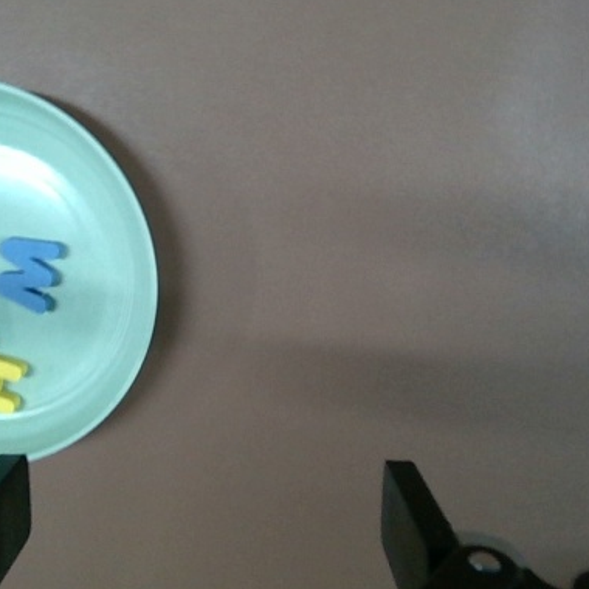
The blue letter at (31, 272) lies to the gripper's left.
The vertical component of the blue letter at (31, 272)'s offset from the gripper axis, in the wrist image, is 1.7 inches up.
The fingertips would draw even with the blue letter at (31, 272) after a forward move of 6.1 inches.
